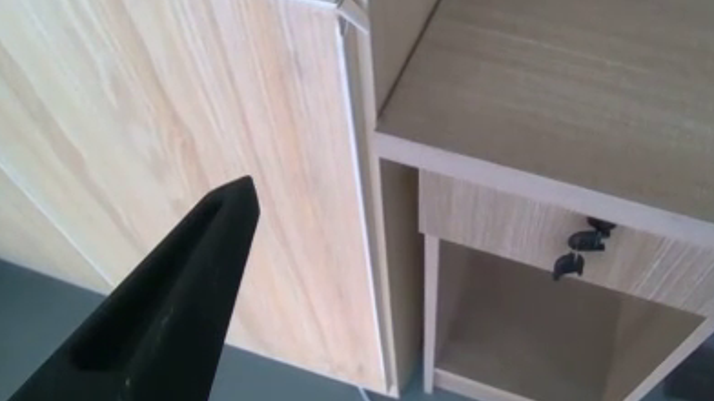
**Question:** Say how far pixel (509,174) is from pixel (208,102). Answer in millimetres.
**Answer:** approximately 225 millimetres

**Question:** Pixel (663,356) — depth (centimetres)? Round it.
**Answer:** approximately 63 centimetres

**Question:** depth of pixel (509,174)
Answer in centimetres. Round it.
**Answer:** approximately 40 centimetres

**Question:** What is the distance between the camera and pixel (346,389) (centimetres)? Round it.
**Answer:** approximately 102 centimetres

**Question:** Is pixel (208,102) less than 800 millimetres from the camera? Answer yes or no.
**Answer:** yes

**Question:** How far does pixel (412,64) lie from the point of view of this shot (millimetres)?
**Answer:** approximately 461 millimetres

